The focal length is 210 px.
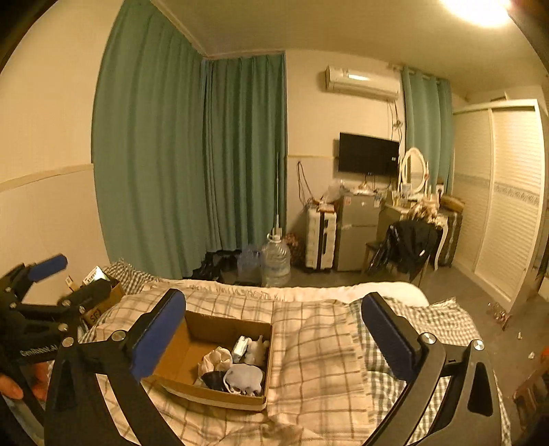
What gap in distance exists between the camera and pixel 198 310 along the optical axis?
1.835 feet

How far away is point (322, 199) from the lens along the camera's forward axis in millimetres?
2231

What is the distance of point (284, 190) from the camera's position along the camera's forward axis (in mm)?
2310

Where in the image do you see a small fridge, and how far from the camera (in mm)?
[357,231], 1972 mm

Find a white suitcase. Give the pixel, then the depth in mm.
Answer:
(321, 242), 1997 mm

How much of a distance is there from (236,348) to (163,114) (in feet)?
5.381

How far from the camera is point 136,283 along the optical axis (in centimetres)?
69.3

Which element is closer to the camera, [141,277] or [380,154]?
[141,277]

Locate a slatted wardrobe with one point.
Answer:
[508, 192]

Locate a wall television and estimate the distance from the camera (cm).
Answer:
[369, 153], 204.6 cm

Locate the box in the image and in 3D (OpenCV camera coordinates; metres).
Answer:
[220,326], at (-0.127, 0.225, 0.449)

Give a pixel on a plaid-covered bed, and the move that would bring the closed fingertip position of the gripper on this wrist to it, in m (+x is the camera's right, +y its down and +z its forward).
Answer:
[323, 347], offset (0.109, 0.227, 0.288)

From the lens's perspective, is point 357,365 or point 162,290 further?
point 162,290

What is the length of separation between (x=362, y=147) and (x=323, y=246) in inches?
45.94

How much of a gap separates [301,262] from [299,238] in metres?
0.259

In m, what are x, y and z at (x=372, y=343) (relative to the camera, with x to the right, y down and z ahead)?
(0.216, 0.250, 0.381)

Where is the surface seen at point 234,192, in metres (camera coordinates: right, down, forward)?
(-0.458, -0.434, 2.389)

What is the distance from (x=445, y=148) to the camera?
189.8cm

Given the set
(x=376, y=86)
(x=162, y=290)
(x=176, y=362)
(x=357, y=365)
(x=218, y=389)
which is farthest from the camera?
(x=376, y=86)

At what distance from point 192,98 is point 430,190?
289.2cm

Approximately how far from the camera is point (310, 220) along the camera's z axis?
1940mm

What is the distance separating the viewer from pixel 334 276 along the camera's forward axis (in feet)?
6.661

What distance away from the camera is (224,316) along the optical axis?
563mm
